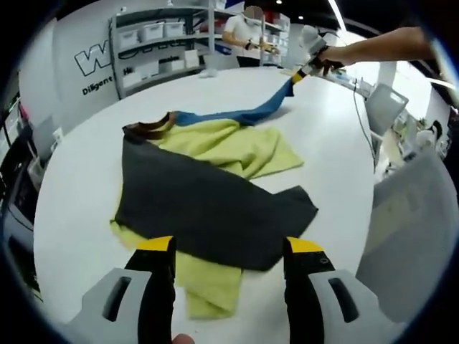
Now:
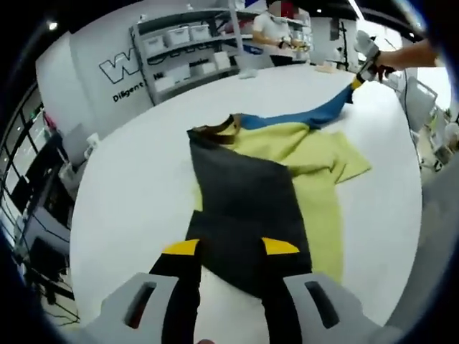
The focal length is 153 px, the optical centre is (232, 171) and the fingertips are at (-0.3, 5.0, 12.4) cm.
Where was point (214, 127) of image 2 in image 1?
[150, 124]
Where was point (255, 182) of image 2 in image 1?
[164, 175]
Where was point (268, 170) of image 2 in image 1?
[180, 164]
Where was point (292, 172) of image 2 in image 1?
[205, 166]
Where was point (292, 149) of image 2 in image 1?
[213, 144]
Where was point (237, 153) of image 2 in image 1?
[160, 147]
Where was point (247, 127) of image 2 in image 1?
[180, 124]
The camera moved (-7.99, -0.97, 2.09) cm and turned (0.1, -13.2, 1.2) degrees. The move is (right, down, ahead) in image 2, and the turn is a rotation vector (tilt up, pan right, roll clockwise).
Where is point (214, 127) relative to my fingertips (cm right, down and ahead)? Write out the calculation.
Same point in image 1: (150, 124)
Lens distortion: too large to triangulate
Depth by eye ≈ 31.1 cm
Right of the camera ≈ -3.9 cm
Down from the camera ≈ -9.3 cm
Offset = (right, down, depth) - fingertips = (-3.9, -9.3, 31.1) - (-0.3, 5.0, 12.4) = (-3.6, -14.3, 18.7) cm
Between the fingers? no
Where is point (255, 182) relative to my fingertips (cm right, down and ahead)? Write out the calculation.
Same point in image 1: (164, 175)
Lens distortion: too large to triangulate
Depth by eye ≈ 20.1 cm
Right of the camera = (x - centre x) · depth / focal length = (255 - 232) · 20.1 / 153 = 3.0 cm
Down from the camera = (y - centre y) · depth / focal length = (182 - 171) · 20.1 / 153 = 1.4 cm
Offset = (right, down, depth) - fingertips = (3.0, 1.4, 20.1) - (-0.3, 5.0, 12.4) = (3.3, -3.6, 7.7) cm
Between the fingers? no
